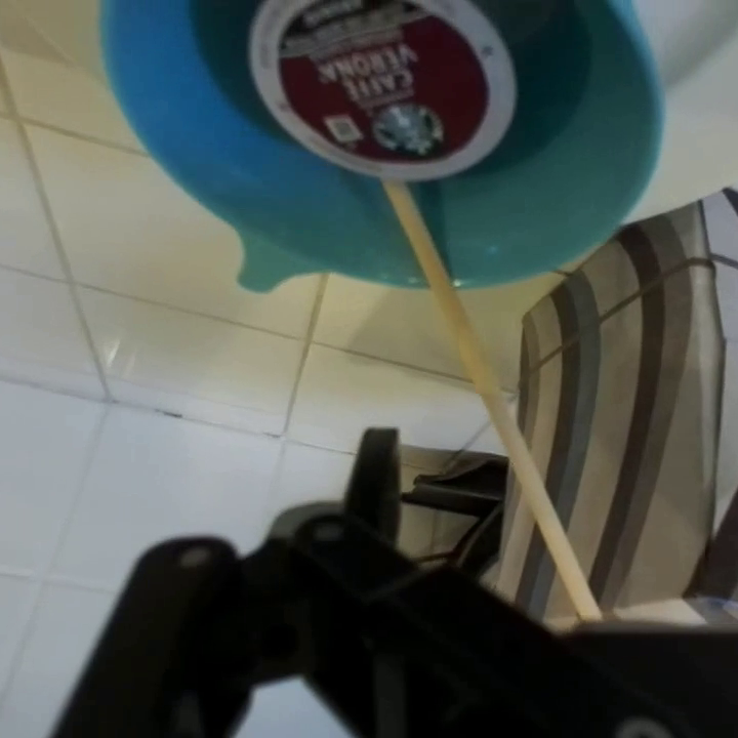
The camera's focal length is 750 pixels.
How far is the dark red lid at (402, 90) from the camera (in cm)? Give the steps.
Actual size ≈ 5.0 cm
Endpoints: (255, 90), (516, 90)
Apparent size = 516 - 255 = 261 px
Distance from the camera = focal length * actual size / apparent size = 750 * 5.0 / 261 = 14.4 cm
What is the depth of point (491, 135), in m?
0.147
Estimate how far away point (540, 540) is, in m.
0.256
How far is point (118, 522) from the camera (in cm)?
44.9
